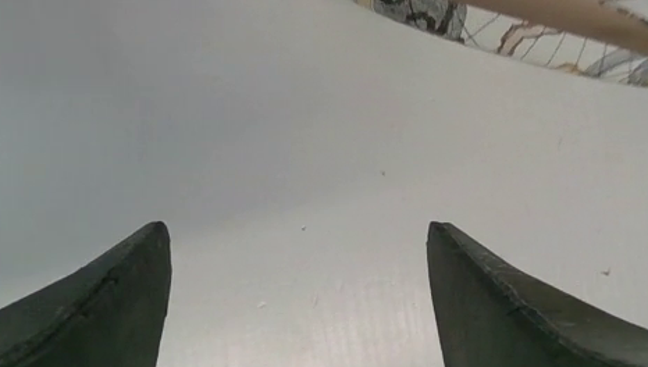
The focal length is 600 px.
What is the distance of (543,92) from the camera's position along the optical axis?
262 millimetres

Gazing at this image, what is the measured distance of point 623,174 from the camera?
10.99 inches

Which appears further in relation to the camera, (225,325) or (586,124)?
(586,124)

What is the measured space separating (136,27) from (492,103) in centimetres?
14.6

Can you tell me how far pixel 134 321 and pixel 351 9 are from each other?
0.155 metres

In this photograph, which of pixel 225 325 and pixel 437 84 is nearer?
pixel 225 325

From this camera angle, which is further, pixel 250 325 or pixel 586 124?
pixel 586 124

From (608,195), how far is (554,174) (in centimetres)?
3.2

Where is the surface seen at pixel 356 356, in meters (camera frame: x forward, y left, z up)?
(0.236, -0.012, -0.067)

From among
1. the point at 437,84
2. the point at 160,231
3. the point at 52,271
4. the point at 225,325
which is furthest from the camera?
the point at 437,84

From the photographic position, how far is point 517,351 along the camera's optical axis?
0.289 ft

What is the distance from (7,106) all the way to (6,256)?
0.049 meters

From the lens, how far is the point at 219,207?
8.45 inches

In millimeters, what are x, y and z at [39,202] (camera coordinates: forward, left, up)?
(194, 93, -6)

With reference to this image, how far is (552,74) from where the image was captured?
263mm

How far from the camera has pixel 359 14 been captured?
9.07 inches

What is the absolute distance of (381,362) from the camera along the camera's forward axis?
0.787 ft

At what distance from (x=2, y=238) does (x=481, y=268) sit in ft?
0.508

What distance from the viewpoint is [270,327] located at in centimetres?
22.3

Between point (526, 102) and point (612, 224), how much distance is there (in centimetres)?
7.3

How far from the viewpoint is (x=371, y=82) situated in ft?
0.766

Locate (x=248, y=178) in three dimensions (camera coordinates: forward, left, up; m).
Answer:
(0.218, 0.028, 0.002)

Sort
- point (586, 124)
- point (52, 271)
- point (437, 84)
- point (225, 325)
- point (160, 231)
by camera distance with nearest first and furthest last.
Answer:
point (160, 231) < point (52, 271) < point (225, 325) < point (437, 84) < point (586, 124)
